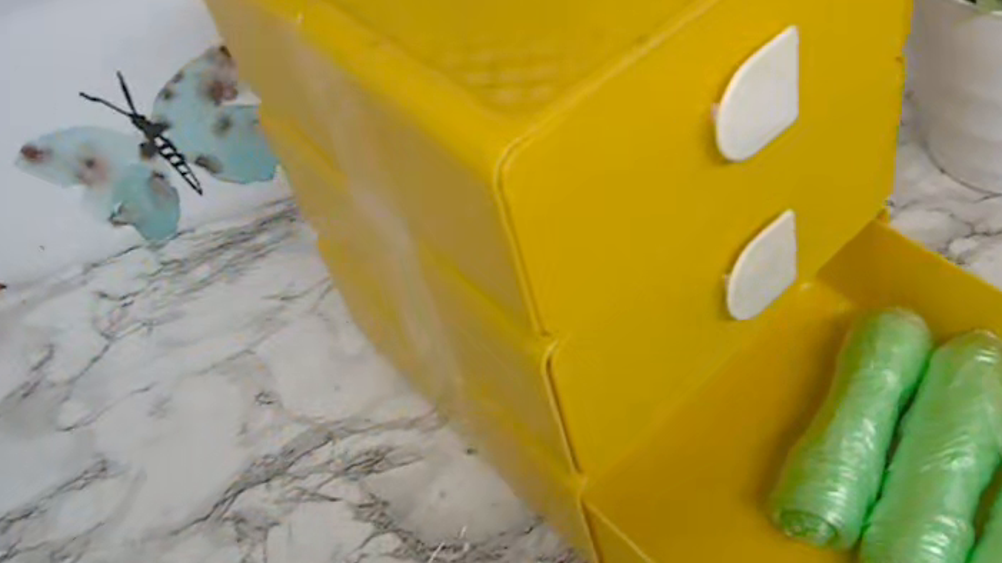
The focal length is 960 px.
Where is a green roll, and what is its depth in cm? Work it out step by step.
Location: (831, 479)
Edge pixels: (804, 542), (898, 309)
Span in the image = √((898 − 804)² + (542 − 309)²) = 251 px
Actual span ≈ 10.6 cm
Depth = focal length × actual span ÷ span in the image = 960 × 10.6 ÷ 251 = 40.5 cm
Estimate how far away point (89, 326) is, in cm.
56.8
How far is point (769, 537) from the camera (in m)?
0.410
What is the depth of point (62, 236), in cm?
59.5
